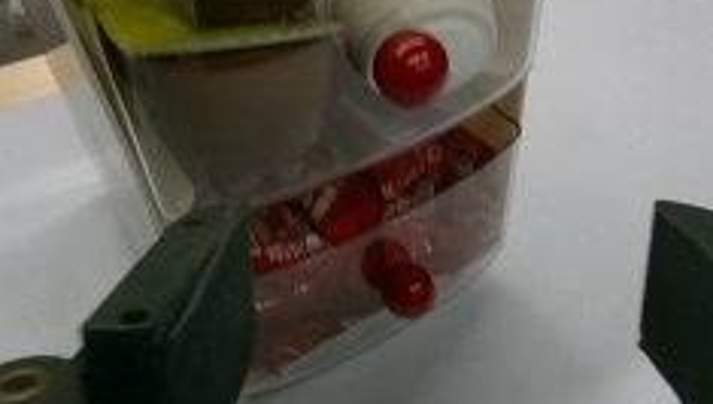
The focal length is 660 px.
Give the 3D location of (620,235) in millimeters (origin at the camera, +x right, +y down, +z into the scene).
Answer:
(120, 15, 291)

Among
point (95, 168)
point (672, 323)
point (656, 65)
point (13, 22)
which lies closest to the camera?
point (672, 323)

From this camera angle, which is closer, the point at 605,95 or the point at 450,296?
the point at 450,296

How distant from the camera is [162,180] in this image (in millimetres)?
156

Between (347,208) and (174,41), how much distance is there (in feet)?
0.249

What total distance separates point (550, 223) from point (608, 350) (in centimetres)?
7.0

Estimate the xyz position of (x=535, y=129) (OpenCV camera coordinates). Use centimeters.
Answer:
(9.7, -3.9, 34.9)

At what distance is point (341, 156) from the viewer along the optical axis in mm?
172

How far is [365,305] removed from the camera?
0.739 feet

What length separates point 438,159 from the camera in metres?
0.207

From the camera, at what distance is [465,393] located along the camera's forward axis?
24.0 centimetres

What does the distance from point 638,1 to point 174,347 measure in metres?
0.458

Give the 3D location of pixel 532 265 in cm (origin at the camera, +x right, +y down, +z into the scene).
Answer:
(7.7, 2.8, 28.2)

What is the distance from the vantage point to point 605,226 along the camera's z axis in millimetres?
296

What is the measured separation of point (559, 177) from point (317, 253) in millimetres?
168

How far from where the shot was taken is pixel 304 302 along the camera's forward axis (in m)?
0.210

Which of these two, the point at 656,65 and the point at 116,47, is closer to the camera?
the point at 116,47

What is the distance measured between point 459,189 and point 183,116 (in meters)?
0.101

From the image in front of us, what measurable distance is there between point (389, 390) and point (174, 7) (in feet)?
0.524

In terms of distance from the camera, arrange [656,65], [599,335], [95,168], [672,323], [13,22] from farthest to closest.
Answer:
[13,22] → [656,65] → [95,168] → [599,335] → [672,323]

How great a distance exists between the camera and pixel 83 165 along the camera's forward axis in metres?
0.349

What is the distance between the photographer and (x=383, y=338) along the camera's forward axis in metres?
0.258

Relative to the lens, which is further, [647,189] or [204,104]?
[647,189]
